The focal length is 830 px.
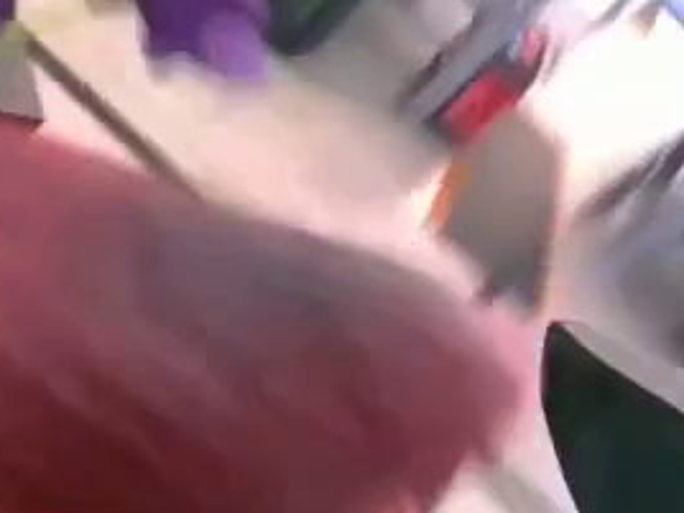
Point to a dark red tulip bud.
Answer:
[82, 396]

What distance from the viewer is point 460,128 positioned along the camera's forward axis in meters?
3.016

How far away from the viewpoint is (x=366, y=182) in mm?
2521

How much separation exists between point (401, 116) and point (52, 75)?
143.6cm

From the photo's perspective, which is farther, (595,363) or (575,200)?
(575,200)

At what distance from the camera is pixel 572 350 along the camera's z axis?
0.103 meters

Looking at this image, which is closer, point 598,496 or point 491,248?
point 598,496

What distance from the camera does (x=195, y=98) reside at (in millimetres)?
2162

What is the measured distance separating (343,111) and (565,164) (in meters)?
1.428

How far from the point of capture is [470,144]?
125.89 inches

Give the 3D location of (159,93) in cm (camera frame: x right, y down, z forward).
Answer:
(-47.1, -42.1, 206.2)

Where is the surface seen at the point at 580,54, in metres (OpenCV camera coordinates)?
(0.923, -0.798, 3.370)

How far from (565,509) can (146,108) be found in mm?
1468

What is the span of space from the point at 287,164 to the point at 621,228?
1766 millimetres

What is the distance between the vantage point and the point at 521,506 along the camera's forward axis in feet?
6.892

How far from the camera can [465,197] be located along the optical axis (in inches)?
115.09

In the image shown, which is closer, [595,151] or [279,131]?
[279,131]

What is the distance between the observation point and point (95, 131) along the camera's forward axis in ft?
5.946
